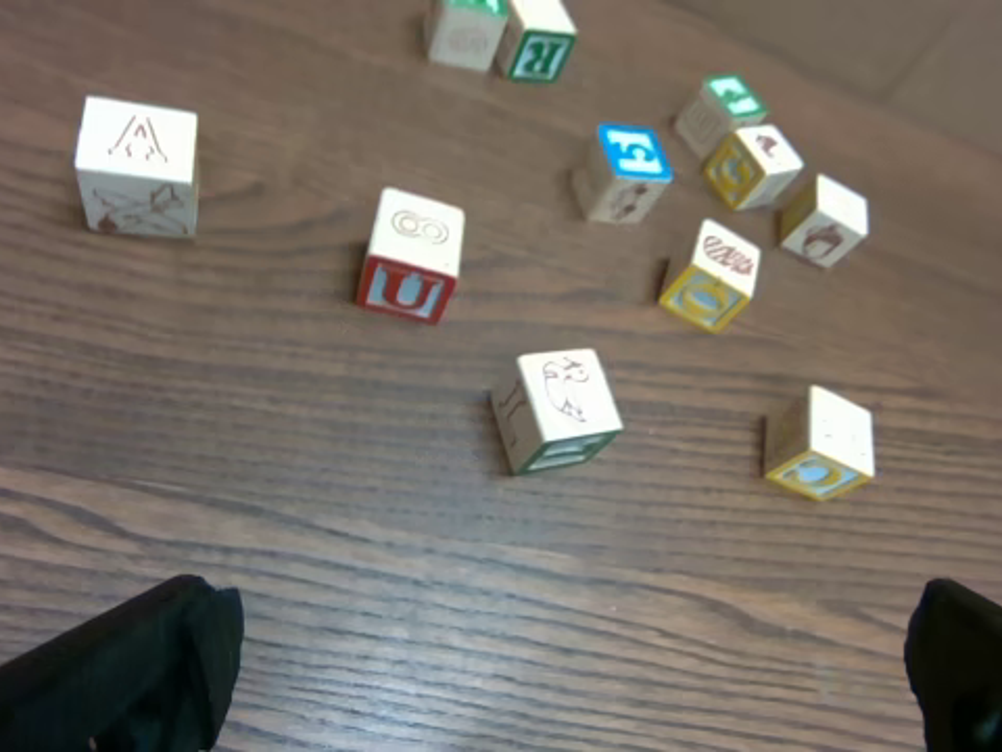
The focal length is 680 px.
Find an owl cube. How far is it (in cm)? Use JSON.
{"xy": [821, 437], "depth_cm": 25.1}
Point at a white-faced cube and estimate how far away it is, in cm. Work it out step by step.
Pixel: (825, 218)
Endpoints: (796, 251), (855, 192)
Span in the image = sqrt((855 - 796)^2 + (251 - 192)^2) = 83 px
Actual span ≈ 4.1 cm
Depth = focal length * actual span / span in the image = 680 * 4.1 / 83 = 33.6 cm
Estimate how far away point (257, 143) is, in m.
0.26
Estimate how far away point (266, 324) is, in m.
0.22
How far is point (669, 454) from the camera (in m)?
0.26
